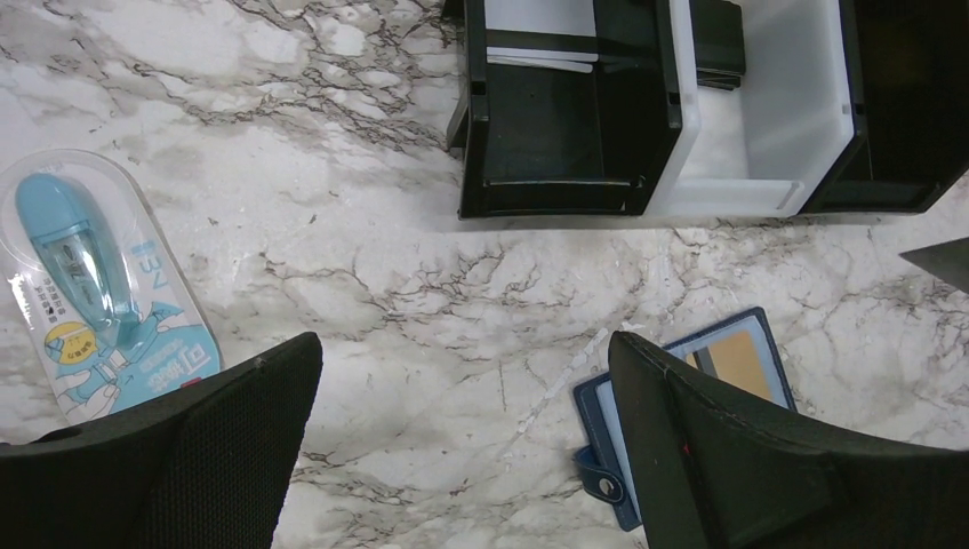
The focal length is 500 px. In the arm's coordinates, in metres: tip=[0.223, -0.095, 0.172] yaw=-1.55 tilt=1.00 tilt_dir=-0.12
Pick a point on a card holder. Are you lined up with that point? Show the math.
Card holder: at (735, 343)
Going straight down, the gripper lands at: (414, 339)
Gap right in the image ≈ 0.225 m
Gap up in the image ≈ -0.004 m
Image right, in the arm's axes = (cos(yaw), sin(yaw)) = (cos(-1.55), sin(-1.55)) = (0.021, -1.000)
Image up, in the arm's axes = (-sin(yaw), cos(yaw)) = (1.000, 0.021)
Move = gap right × image right + gap up × image up = 0.225 × (0.021, -1.000) + (-0.004) × (1.000, 0.021) = (0.001, -0.225) m
Target = tip + move = (0.223, -0.095) + (0.001, -0.225) = (0.224, -0.320) m
Length of the move = √(0.001² + (-0.225)²) = 0.225 m
Lined up (within 0.02 m)? 0.225 ≥ 0.02, so no
